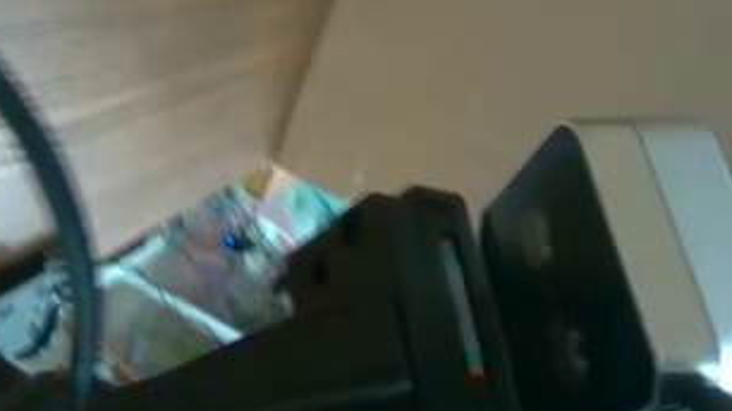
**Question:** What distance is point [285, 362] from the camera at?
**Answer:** Maybe 0.136 m.

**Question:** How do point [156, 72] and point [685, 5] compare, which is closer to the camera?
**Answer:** That's point [156, 72].

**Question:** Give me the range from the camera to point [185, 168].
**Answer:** 0.738 m, roughly.

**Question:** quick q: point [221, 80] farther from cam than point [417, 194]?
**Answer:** Yes.

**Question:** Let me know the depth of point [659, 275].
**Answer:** Point [659, 275] sits about 0.101 m away.

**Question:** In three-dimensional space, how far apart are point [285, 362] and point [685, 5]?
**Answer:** They're about 0.722 m apart.

